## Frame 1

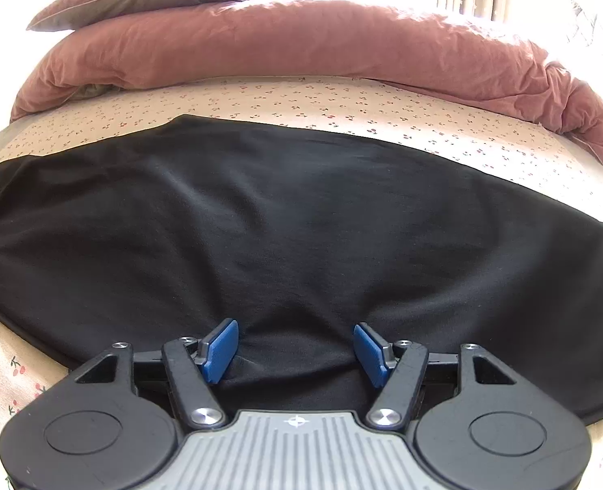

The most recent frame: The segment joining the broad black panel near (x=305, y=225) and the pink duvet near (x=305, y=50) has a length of 45 cm.
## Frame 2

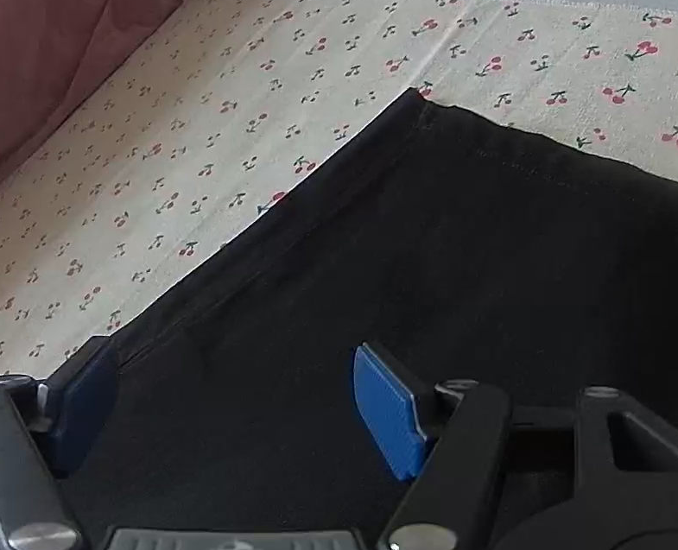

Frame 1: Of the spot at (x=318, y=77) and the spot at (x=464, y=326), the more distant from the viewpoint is the spot at (x=318, y=77).
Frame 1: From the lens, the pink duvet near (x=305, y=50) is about 48 cm away.
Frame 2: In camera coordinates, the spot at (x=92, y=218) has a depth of 43 cm.
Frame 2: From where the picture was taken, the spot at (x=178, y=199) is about 39 cm away.
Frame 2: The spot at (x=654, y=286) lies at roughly 21 cm from the camera.
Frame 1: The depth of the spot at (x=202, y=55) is 47 cm.
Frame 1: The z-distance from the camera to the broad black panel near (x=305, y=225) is 19 cm.
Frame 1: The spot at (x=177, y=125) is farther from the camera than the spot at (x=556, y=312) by 16 cm.
